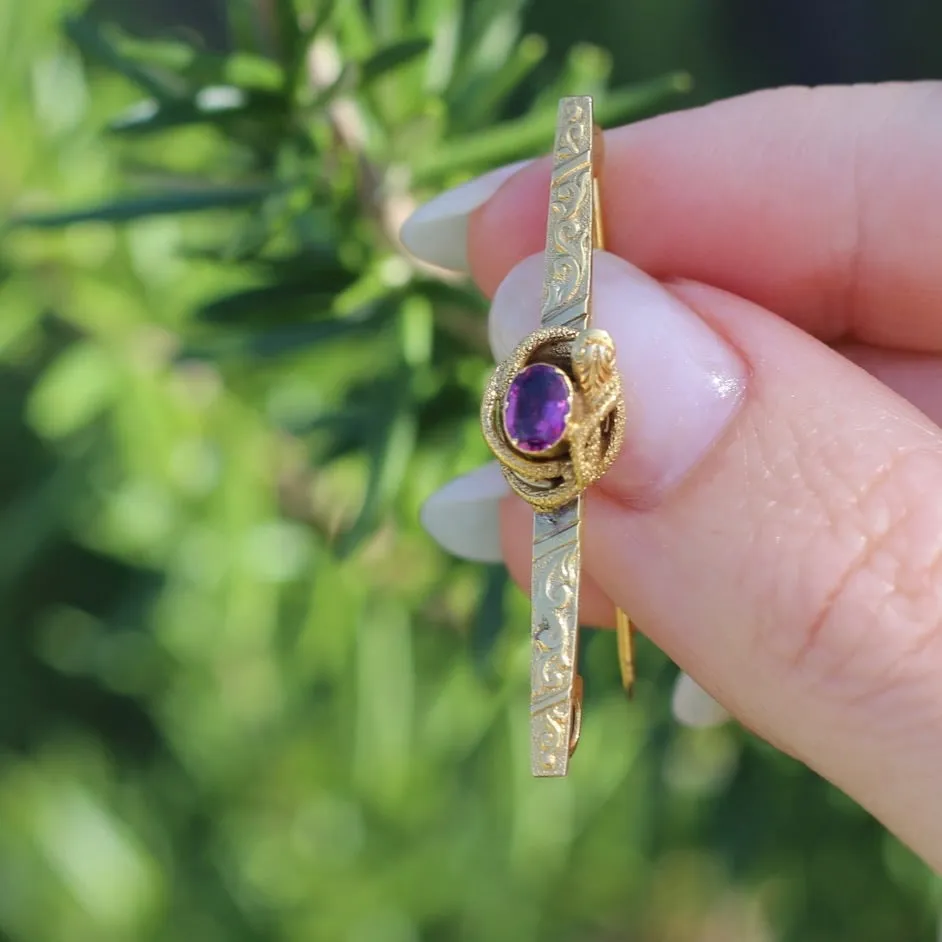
Input: Measure the engraved gold bar at x=560, y=522 for me, longest side. Answer in a sentence.
Output: Based on the photo, the length of the engraved gold bar at x=560, y=522 is estimated at 0.045m.
Input: Could you tell me the width of the engraved gold bar at x=560, y=522? Answer in a sentence.
Output: The physical width of the engraved gold bar at x=560, y=522 comes out to 0.003m.
